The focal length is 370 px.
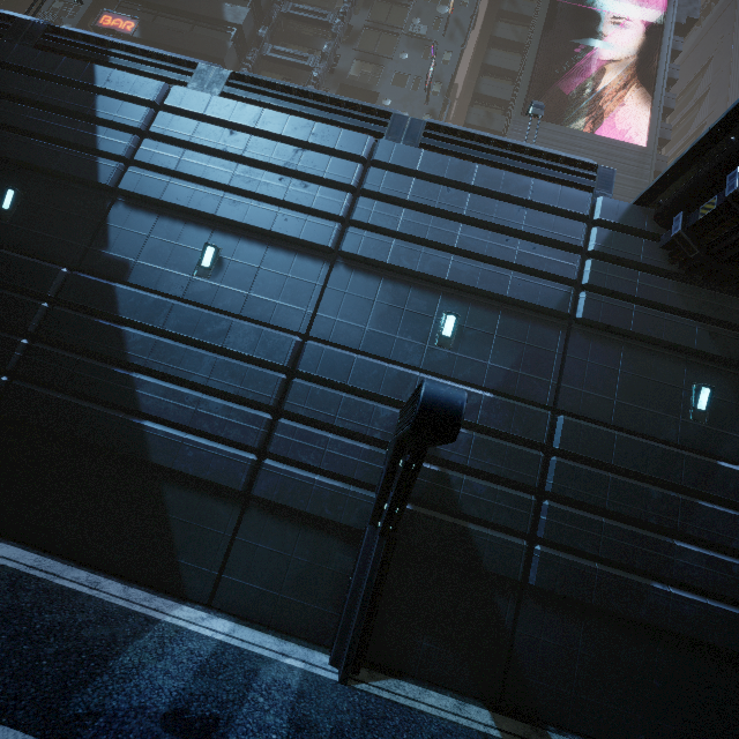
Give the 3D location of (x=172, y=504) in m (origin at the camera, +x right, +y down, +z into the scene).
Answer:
(-4.20, 2.87, 7.89)

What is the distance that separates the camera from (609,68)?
43.9 meters

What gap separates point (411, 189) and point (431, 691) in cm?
1105

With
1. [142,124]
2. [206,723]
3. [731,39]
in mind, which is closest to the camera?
[206,723]

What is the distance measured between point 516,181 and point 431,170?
2.25 meters

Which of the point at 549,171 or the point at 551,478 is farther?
the point at 549,171

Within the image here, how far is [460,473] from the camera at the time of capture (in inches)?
314

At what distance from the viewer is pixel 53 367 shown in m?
8.34

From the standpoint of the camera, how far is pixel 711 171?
309 inches

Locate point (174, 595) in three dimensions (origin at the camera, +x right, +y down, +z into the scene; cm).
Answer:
(-399, 463, 758)

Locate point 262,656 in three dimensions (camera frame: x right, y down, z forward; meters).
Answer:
(-1.87, 5.01, 6.46)

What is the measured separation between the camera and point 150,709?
183 inches

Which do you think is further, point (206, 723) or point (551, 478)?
point (551, 478)

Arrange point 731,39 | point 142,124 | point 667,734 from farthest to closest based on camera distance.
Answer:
point 731,39, point 142,124, point 667,734

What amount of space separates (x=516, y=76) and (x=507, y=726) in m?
37.5

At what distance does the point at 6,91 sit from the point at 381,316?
39.8 feet

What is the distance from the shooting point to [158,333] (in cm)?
876

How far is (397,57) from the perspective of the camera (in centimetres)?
2698

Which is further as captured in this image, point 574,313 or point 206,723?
point 574,313

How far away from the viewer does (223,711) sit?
4.98 metres

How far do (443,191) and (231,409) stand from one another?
7.55 metres

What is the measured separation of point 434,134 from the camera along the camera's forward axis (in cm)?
1054

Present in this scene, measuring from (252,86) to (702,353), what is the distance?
45.9 ft
